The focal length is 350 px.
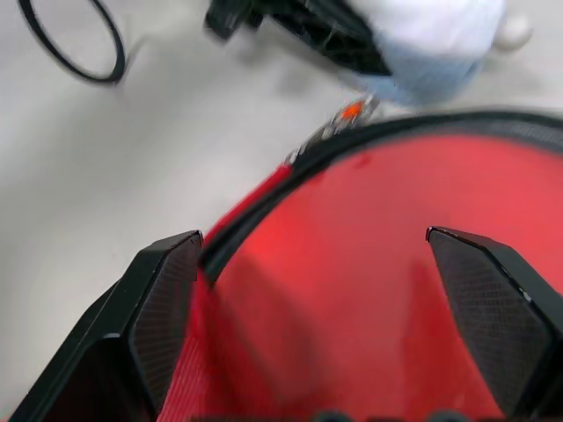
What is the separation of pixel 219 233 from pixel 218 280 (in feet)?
0.074

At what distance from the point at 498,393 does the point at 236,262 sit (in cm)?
7.8

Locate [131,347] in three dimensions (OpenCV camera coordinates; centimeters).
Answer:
(-2.5, 2.4, 6.0)

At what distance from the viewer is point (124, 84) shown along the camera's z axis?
205 mm

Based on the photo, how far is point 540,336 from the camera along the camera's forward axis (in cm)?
6.1

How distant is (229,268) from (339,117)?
3.88 inches

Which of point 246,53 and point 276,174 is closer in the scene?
point 276,174

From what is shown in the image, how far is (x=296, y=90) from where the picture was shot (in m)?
0.187

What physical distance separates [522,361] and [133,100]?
207mm

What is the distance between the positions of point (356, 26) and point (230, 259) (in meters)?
0.118

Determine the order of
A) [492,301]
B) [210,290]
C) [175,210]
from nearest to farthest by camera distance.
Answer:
[492,301] → [210,290] → [175,210]

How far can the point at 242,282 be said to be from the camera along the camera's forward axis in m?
0.113

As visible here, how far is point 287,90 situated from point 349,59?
3.6 centimetres

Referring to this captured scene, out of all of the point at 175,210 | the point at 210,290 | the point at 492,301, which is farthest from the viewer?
the point at 175,210

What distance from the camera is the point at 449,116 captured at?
0.477 feet

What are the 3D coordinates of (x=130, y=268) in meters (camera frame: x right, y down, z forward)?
(-0.031, 0.012, 0.073)

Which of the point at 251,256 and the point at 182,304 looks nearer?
the point at 182,304

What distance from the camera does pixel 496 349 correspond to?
0.072 meters

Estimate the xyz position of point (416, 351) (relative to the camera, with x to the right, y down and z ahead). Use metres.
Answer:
(0.036, 0.036, 0.089)

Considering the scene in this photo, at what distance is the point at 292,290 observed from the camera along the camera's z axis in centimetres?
10.9

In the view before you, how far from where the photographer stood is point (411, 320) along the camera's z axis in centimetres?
9.2

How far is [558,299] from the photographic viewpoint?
0.064 meters

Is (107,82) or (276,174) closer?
(276,174)
